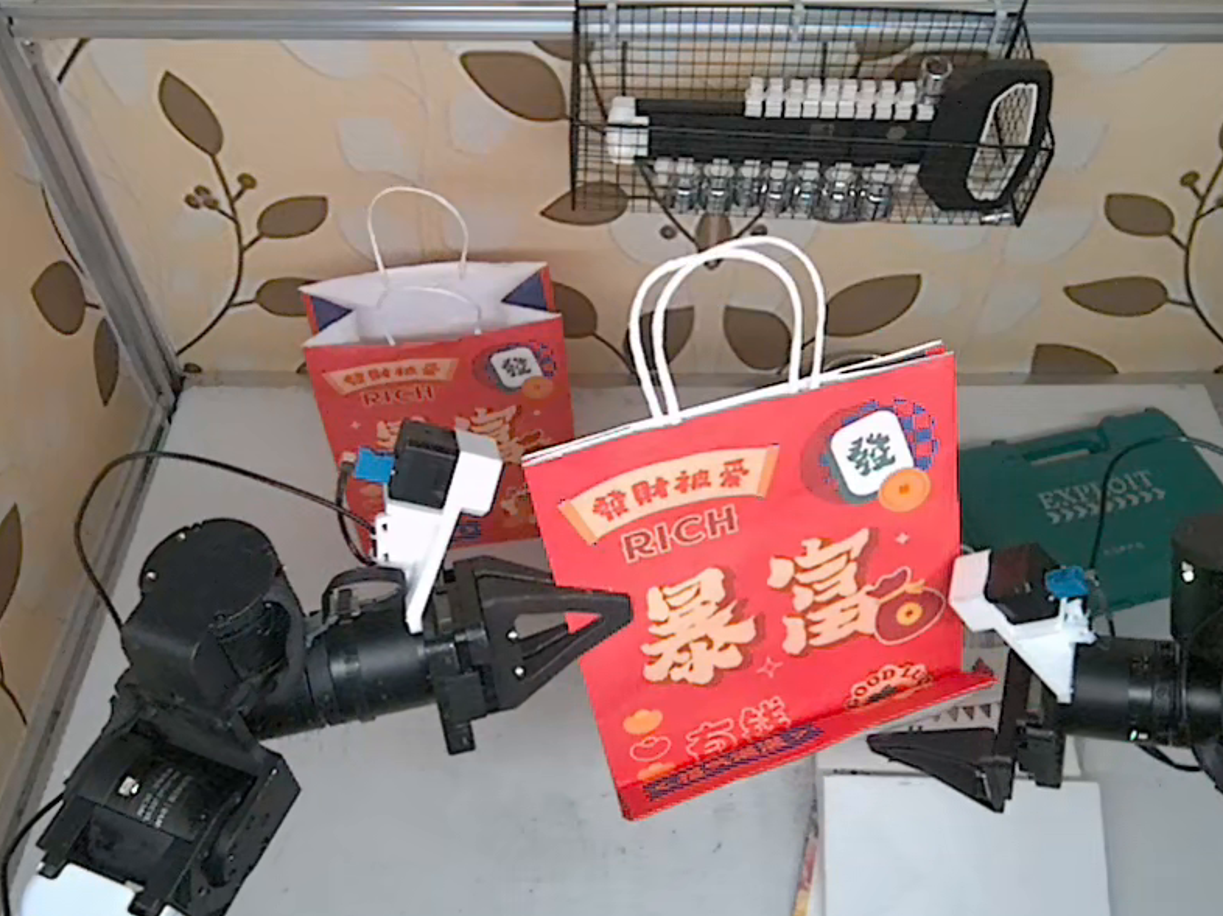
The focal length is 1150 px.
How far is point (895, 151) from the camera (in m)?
0.869
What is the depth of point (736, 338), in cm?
123.2
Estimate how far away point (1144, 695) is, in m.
0.594
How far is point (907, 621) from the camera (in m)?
0.622
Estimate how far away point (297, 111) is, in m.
1.015
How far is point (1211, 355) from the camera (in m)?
1.233
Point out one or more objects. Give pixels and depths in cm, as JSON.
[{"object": "black socket set holder", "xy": [979, 136], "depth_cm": 85.3}]
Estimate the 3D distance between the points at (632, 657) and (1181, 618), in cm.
27.8
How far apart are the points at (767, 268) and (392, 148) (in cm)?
66.5
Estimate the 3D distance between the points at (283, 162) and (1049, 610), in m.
0.816
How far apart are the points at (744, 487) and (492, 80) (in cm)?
59.4
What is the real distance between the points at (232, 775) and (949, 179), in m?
0.673
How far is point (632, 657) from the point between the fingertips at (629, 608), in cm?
2.9
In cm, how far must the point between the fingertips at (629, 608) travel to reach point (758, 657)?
8.4
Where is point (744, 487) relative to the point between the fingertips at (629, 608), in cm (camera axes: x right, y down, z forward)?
5.6, -6.1, -2.2
